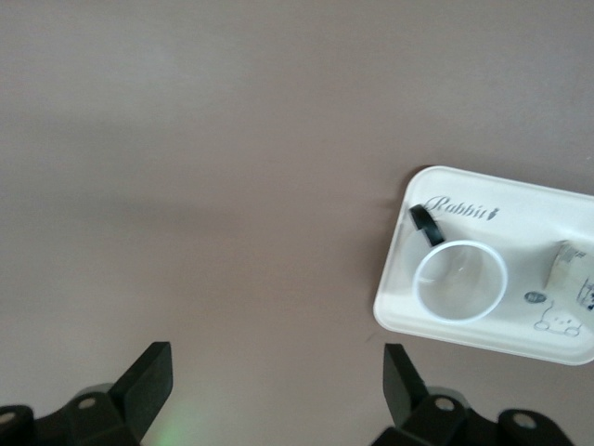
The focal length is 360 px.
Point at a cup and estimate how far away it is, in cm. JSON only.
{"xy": [460, 274], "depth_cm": 44.8}
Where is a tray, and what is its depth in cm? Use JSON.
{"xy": [522, 218], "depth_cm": 43.3}
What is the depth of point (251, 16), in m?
0.386
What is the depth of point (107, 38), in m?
0.401
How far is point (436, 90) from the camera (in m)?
0.398
